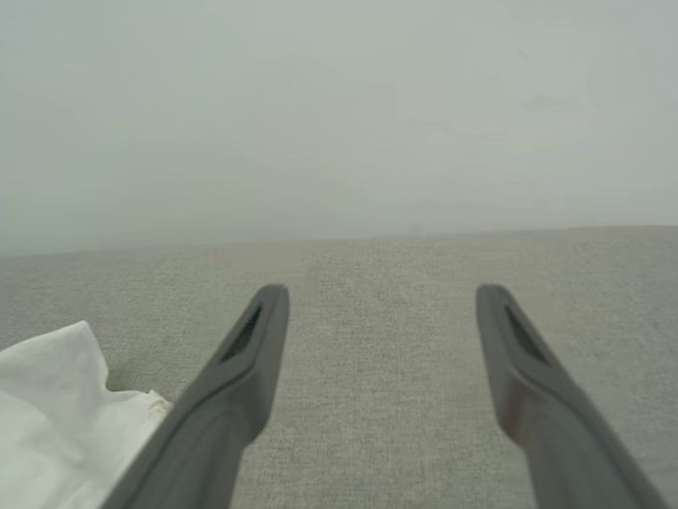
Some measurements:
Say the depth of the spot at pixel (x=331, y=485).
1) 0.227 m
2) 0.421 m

1) 0.227 m

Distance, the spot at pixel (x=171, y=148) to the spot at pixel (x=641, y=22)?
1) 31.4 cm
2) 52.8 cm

2) 52.8 cm

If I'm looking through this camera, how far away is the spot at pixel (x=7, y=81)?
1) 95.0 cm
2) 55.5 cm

2) 55.5 cm

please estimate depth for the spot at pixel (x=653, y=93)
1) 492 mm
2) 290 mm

1) 492 mm

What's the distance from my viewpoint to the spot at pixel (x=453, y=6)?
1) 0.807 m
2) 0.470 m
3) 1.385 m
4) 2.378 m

2) 0.470 m

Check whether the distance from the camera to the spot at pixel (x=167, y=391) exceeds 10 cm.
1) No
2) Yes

2) Yes

